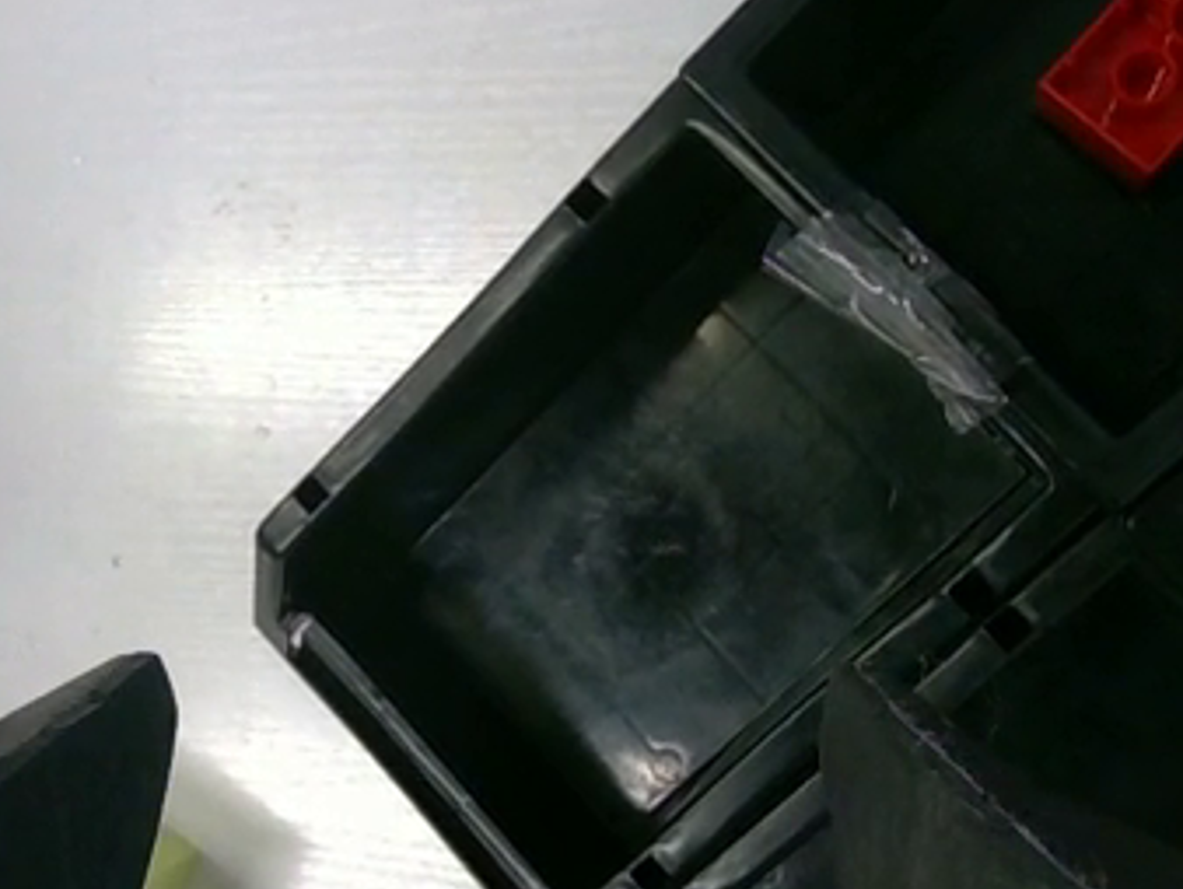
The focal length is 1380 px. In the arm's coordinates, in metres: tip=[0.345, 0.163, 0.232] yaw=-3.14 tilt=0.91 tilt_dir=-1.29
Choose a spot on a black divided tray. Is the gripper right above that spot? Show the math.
Black divided tray: pixel (474, 334)
Going straight down, the gripper lands at: (806, 585)
Offset right in the picture ≈ -0.058 m
Offset up in the picture ≈ 0.057 m
Picture right, in the arm's axes = (cos(yaw), sin(yaw)) = (cos(-3.14), sin(-3.14)) = (-1.000, -0.002)
Picture up, in the arm's axes = (-sin(yaw), cos(yaw)) = (0.002, -1.000)
Move = offset right * picture right + offset up * picture up = -0.058 * (-1.000, -0.002) + 0.057 * (0.002, -1.000) = (0.058, -0.057) m
New position = tip + move = (0.345, 0.163) + (0.058, -0.057) = (0.403, 0.106) m
Distance to move = sqrt(0.058^2 + (-0.057)^2) = 0.081 m
Lined up (within 0.02 m)? 0.081 >= 0.02, so no
